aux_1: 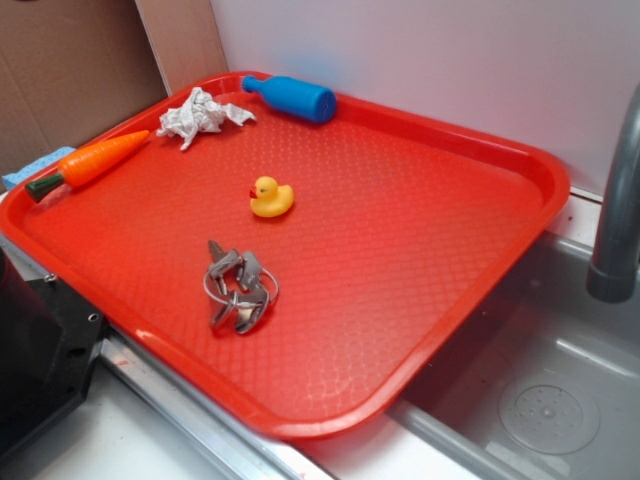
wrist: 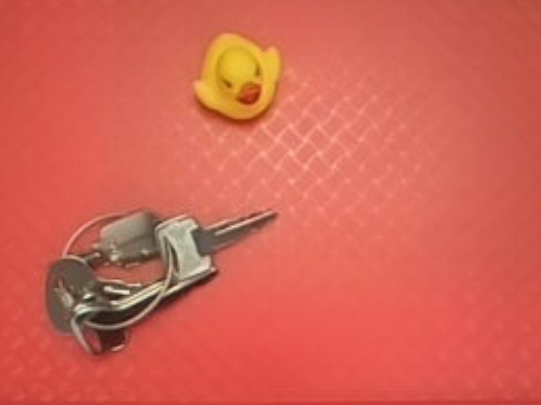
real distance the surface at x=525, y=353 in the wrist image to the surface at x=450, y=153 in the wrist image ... 9 centimetres.
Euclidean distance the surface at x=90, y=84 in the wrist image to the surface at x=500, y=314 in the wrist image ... 20 centimetres.
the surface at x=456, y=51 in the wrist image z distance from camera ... 30 centimetres.
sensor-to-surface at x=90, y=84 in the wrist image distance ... 30 centimetres.
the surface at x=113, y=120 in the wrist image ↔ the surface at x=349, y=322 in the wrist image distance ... 13 centimetres.
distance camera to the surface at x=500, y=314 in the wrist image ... 28 centimetres.
